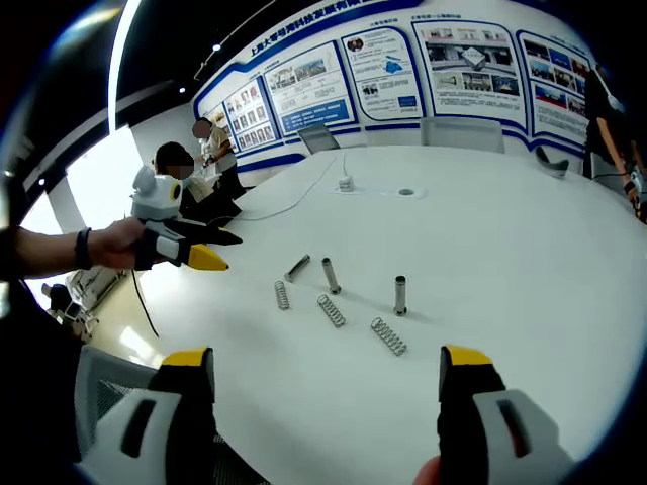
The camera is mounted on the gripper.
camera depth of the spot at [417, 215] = 0.4m.
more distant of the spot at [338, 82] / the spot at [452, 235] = The spot at [338, 82].
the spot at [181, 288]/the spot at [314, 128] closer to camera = The spot at [181, 288].
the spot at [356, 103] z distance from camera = 1.9m.
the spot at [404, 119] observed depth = 1.7m.
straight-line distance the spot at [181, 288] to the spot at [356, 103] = 2.3m.
